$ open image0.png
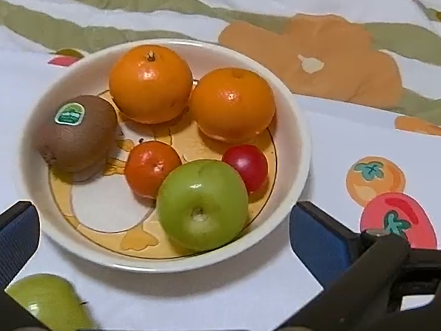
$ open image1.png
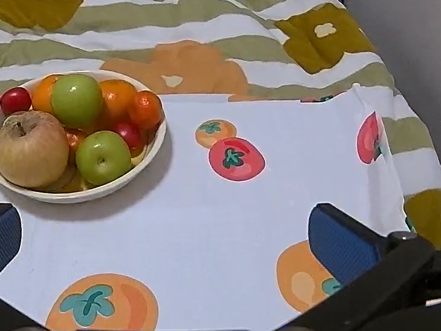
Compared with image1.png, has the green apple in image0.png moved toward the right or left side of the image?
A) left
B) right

B

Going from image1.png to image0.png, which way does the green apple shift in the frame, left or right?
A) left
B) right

B

